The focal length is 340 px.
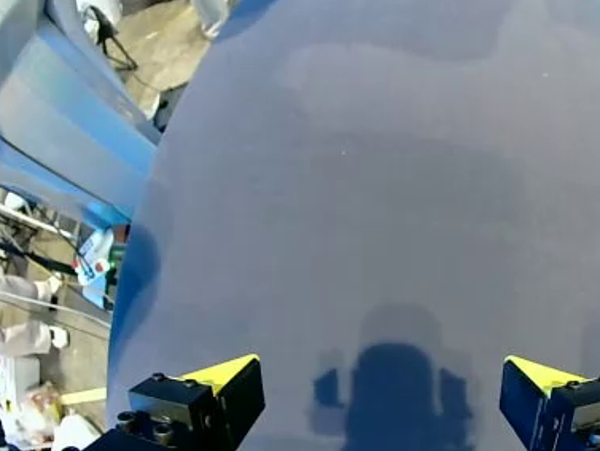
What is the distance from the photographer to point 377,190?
0.303 metres

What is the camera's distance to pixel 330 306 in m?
0.283

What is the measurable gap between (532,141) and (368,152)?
17.1cm

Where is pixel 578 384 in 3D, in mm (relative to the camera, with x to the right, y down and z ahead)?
(72, 44, 59)

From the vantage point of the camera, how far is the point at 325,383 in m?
0.264

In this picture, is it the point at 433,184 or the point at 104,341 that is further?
the point at 104,341

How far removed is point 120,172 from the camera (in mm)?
677

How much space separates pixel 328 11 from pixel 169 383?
48.2 cm

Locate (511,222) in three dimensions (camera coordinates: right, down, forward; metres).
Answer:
(0.187, -0.004, 0.255)

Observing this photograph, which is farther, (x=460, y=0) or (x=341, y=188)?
(x=460, y=0)

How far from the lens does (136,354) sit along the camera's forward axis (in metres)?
0.331

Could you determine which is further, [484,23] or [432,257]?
[484,23]

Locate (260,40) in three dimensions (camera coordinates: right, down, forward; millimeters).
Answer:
(-70, -259, 425)

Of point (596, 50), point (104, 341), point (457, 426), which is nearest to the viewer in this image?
point (457, 426)

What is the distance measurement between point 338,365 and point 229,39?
462 millimetres

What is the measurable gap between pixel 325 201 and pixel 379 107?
0.118 metres

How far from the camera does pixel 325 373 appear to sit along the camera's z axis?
26.7 centimetres

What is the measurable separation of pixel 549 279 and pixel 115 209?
85.5cm

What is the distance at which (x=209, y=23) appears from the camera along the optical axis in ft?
5.142

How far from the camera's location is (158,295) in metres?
0.342

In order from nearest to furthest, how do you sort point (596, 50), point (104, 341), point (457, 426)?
point (457, 426)
point (596, 50)
point (104, 341)

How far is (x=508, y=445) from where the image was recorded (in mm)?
197
